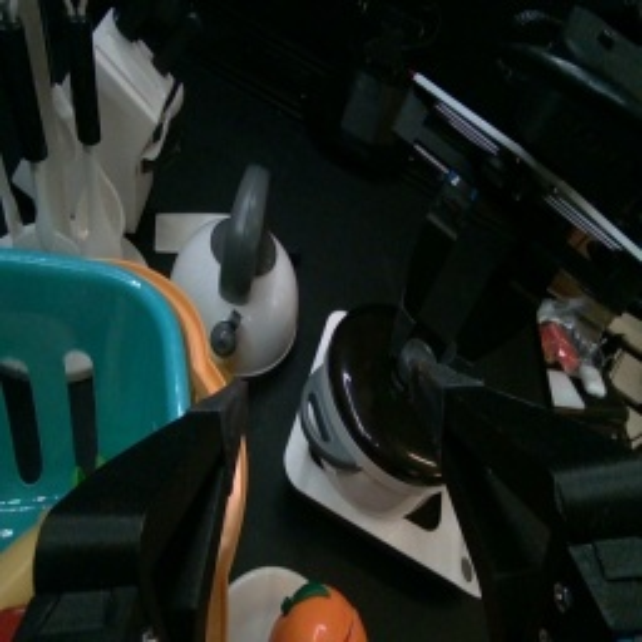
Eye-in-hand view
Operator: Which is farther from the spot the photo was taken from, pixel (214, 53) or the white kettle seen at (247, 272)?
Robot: Pixel (214, 53) sits farther back.
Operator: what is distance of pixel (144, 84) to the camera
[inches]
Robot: 13.0 inches or so.
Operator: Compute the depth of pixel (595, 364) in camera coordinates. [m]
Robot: Maybe 0.862 meters.
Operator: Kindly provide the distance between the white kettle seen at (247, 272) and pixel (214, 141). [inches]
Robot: Straight line: 11.6 inches.
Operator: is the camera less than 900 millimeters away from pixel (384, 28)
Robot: yep
